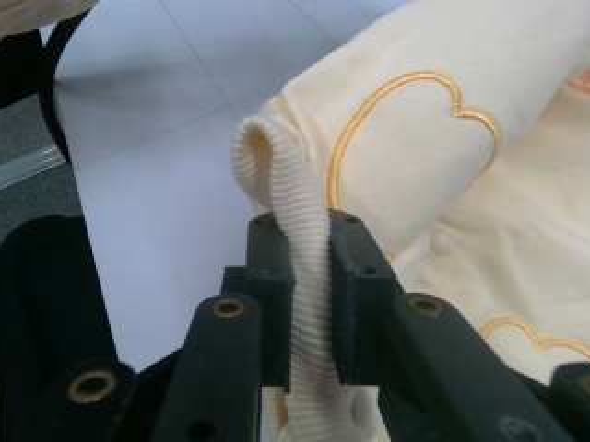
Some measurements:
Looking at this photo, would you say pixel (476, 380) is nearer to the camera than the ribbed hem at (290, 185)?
Yes
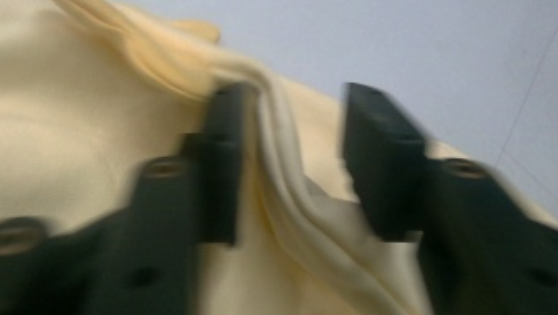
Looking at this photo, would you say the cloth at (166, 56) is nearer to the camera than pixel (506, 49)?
Yes
